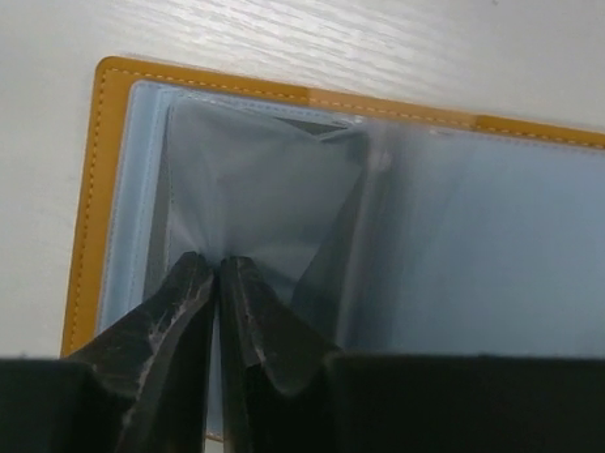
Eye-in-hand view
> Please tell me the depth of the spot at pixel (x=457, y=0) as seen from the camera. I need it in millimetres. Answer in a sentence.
Seen from the camera, the spot at pixel (x=457, y=0) lies at a depth of 147 mm.
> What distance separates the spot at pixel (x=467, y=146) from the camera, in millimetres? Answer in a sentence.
Looking through the camera, the spot at pixel (x=467, y=146) is about 151 mm away.
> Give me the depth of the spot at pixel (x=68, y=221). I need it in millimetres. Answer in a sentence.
The distance between the lens and the spot at pixel (x=68, y=221) is 160 mm.
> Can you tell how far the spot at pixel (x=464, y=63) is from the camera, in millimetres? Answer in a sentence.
Looking through the camera, the spot at pixel (x=464, y=63) is about 149 mm away.
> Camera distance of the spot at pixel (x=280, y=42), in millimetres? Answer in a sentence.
The camera sees the spot at pixel (x=280, y=42) at a depth of 150 mm.
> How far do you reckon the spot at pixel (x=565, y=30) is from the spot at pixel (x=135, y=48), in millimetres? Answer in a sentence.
In the real scene, the spot at pixel (x=565, y=30) and the spot at pixel (x=135, y=48) are separated by 112 mm, point to point.
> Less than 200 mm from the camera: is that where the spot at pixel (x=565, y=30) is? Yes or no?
Yes.
